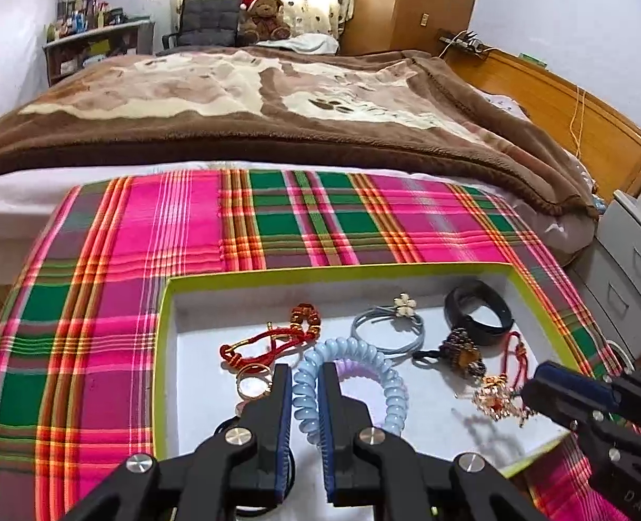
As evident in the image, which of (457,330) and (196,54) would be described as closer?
(457,330)

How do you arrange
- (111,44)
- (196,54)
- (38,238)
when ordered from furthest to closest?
(111,44) → (196,54) → (38,238)

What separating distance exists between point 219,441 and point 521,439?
0.671 feet

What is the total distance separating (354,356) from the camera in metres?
0.143

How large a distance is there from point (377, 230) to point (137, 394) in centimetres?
24.2

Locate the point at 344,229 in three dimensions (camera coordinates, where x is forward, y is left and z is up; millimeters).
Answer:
(295, -22, 28)

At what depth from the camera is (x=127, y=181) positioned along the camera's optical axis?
0.961 feet

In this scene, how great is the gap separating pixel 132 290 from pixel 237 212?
12.0 centimetres

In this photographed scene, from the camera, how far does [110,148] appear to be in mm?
387

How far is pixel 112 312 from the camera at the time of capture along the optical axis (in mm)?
185

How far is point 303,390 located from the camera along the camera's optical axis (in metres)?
0.120

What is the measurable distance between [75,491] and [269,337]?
152 millimetres

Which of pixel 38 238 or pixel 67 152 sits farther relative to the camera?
pixel 67 152

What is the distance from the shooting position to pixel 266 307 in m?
0.204

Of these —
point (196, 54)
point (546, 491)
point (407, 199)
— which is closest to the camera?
point (546, 491)

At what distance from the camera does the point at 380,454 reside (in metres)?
0.068

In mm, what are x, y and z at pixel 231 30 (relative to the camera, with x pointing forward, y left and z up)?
(1791, 585, 1632)

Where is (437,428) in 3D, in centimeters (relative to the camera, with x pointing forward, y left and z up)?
(16.6, -7.2, -9.8)

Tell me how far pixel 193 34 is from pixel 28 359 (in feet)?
7.954

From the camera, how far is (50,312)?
16.9 cm

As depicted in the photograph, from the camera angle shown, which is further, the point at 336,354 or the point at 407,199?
the point at 407,199

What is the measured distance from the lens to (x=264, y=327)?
0.200 m

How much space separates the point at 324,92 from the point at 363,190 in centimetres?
75.2
